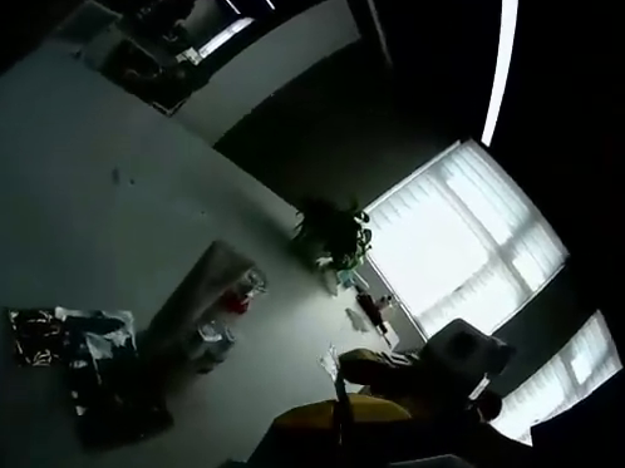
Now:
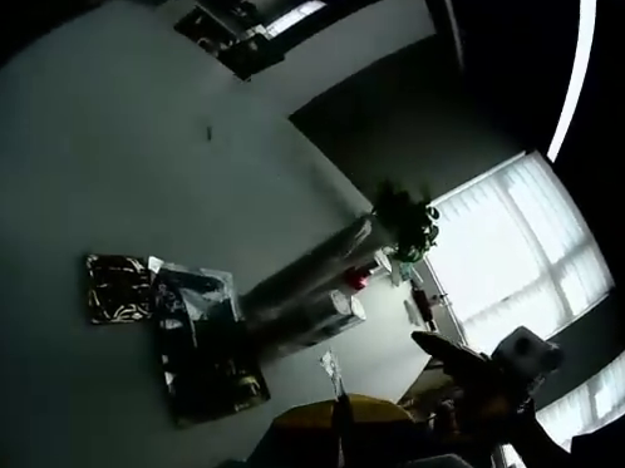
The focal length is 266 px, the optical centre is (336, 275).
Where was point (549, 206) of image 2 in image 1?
[489, 190]
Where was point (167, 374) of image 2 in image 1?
[78, 408]
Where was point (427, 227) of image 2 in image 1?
[358, 232]
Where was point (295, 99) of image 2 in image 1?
[222, 123]
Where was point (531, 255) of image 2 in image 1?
[477, 241]
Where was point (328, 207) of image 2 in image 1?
[248, 228]
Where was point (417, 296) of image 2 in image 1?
[363, 301]
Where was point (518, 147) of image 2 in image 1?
[452, 138]
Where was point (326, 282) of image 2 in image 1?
[205, 311]
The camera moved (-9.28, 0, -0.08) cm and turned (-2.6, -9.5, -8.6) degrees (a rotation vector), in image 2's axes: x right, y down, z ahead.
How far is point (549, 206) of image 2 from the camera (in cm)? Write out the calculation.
Match in image 1: (489, 190)
Lens distortion: too large to triangulate
Estimated depth ~ 200.9 cm
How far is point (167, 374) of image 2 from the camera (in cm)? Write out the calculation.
Match in image 1: (78, 408)
Lens distortion: too large to triangulate
Estimated depth ~ 17.6 cm
